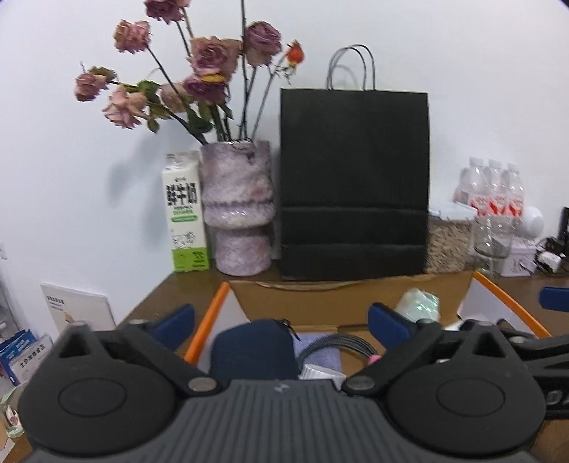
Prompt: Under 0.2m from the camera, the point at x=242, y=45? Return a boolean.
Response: False

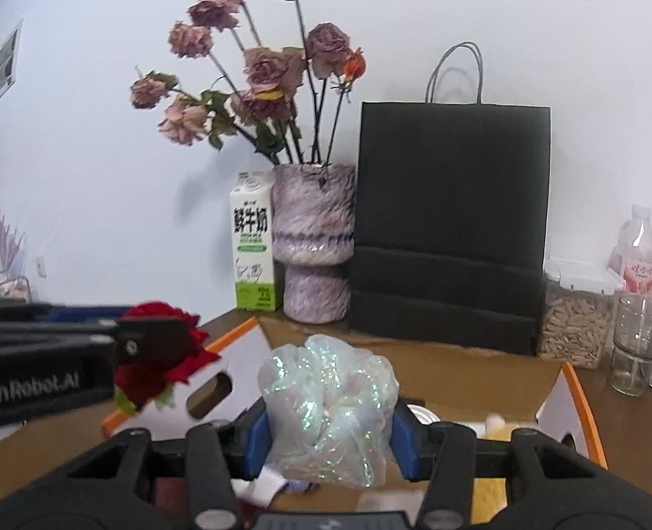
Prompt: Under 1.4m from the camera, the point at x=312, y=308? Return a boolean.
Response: True

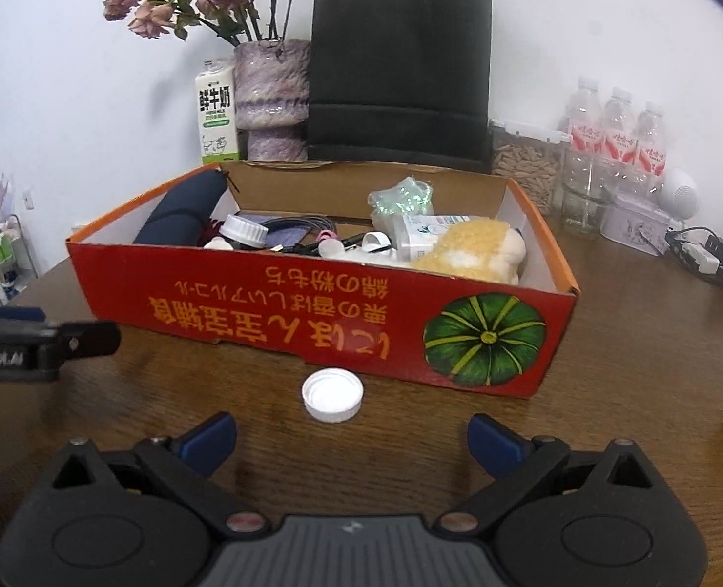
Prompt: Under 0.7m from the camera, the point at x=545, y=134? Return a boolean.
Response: True

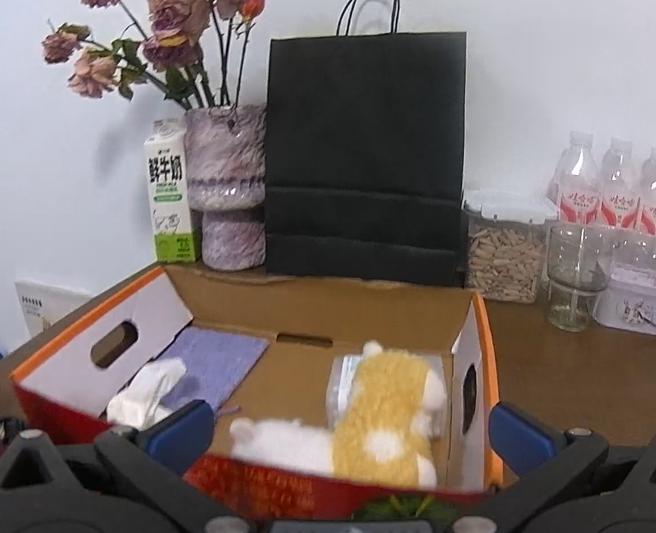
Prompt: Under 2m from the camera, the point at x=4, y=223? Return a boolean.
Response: True

